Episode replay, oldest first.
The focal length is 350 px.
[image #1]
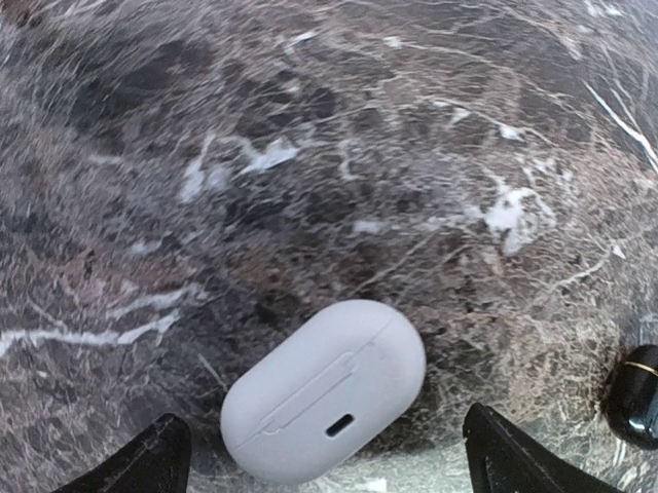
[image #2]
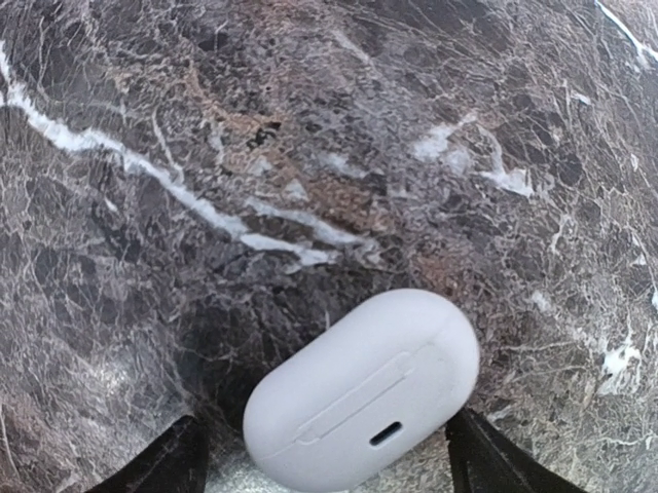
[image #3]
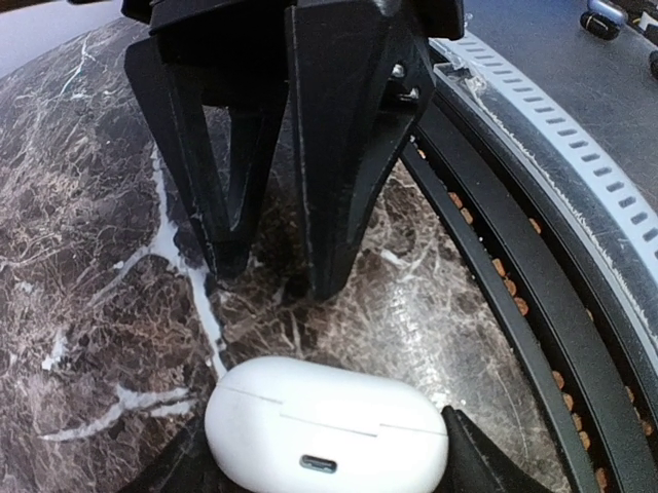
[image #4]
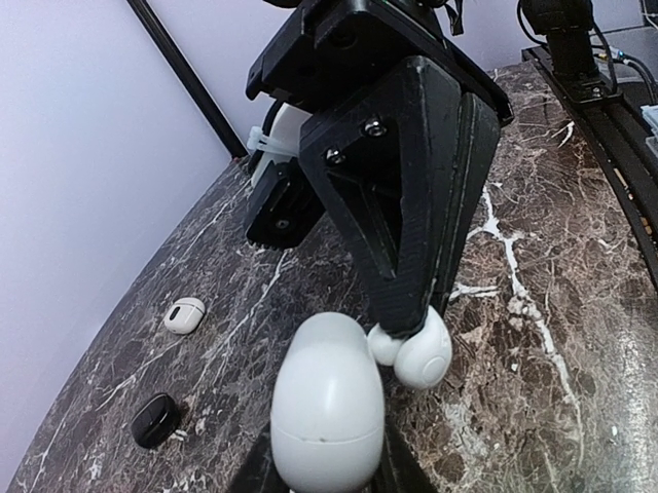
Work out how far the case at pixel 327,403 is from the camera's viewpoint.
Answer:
6.3 centimetres
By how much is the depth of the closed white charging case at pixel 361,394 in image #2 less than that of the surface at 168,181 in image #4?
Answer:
64.8 centimetres
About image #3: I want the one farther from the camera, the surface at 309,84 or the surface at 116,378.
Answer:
The surface at 116,378
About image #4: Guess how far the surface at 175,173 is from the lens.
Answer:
74.2 centimetres
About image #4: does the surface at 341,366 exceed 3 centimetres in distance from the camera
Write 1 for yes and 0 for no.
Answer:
1
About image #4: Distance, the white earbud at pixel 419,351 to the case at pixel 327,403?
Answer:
3.6 centimetres
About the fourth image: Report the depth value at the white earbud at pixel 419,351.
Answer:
8.9 centimetres
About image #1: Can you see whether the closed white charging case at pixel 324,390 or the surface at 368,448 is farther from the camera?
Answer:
The surface at 368,448
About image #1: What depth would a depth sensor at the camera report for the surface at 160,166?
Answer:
11.9 centimetres
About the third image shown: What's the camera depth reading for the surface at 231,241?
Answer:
11.7 centimetres
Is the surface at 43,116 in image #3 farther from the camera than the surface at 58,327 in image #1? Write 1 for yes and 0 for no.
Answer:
1
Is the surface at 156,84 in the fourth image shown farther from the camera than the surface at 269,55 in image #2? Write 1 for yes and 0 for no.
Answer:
1
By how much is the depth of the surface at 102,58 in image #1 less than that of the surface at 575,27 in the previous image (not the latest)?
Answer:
14.2 centimetres
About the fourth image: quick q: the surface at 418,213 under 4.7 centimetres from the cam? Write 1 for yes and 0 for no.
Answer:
0
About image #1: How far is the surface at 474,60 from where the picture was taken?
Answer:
12.9 centimetres
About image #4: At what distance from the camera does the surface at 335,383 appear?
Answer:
6.7 centimetres
